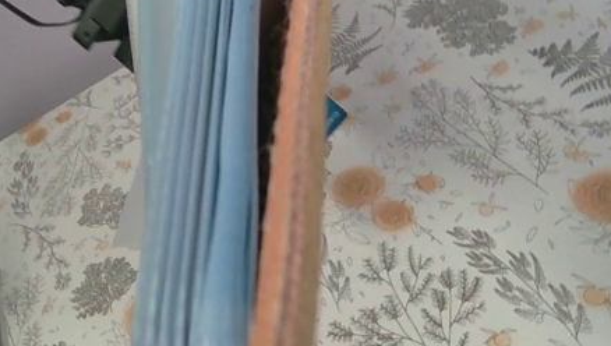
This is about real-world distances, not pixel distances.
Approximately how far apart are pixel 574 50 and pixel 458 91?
0.313 feet

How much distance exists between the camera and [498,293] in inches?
15.99

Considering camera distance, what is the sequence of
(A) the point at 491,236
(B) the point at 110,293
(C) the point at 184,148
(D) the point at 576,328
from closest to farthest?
(C) the point at 184,148 < (D) the point at 576,328 < (A) the point at 491,236 < (B) the point at 110,293

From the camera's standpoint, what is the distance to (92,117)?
0.656 m

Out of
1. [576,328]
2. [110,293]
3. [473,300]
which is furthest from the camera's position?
[110,293]

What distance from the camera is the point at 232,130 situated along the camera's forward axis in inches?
2.67

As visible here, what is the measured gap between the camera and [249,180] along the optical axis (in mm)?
66

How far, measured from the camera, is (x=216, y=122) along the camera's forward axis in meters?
0.069

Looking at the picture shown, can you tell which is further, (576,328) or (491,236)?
(491,236)

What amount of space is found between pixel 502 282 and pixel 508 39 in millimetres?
244

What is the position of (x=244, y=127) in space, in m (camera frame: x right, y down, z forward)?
(-0.007, -0.005, 0.068)

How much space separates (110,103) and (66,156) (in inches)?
3.32

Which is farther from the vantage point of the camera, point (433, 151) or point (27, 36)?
point (27, 36)

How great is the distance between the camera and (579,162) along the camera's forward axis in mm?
455

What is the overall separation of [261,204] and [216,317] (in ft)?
0.047

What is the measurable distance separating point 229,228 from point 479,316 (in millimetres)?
364

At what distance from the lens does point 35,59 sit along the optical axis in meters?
0.687

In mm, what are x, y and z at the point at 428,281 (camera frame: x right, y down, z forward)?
(81, 73, 423)

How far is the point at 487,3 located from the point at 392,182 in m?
0.226

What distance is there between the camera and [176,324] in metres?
0.061

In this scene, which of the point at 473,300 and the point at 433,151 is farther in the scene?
the point at 433,151

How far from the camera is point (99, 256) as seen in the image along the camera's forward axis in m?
0.516

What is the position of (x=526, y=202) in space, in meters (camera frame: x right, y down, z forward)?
(0.151, 0.021, 0.445)
